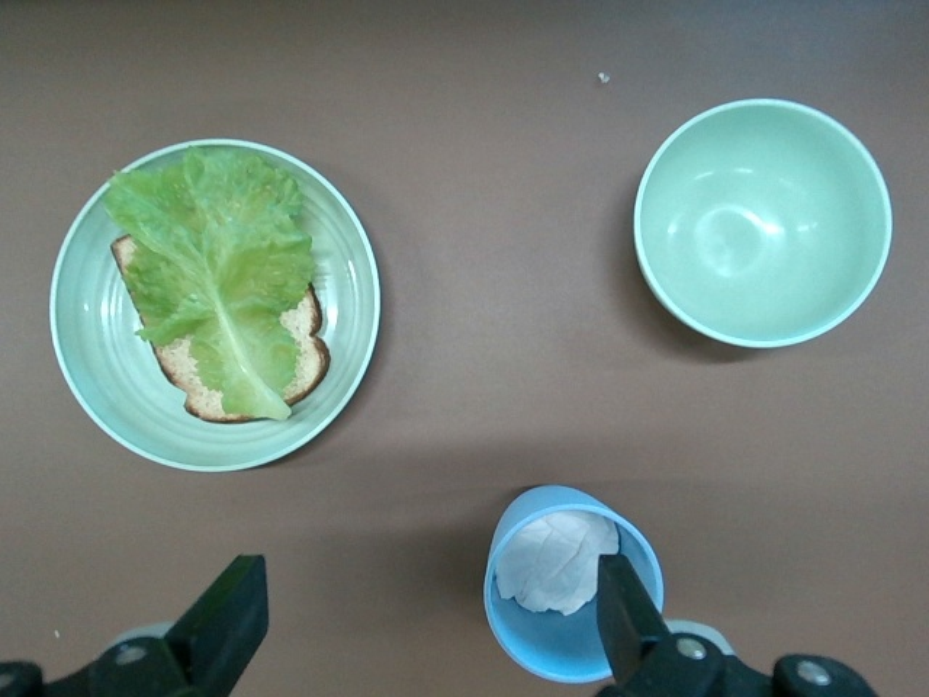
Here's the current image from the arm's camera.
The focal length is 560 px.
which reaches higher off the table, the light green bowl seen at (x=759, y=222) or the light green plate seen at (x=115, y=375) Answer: light green bowl
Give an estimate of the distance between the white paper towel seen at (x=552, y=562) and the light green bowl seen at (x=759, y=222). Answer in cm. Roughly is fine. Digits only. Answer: 24
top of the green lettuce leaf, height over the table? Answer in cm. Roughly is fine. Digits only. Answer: 6
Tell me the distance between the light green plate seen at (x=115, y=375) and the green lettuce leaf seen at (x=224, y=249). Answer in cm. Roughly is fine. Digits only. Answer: 11
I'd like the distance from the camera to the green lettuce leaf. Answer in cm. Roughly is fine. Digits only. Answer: 32
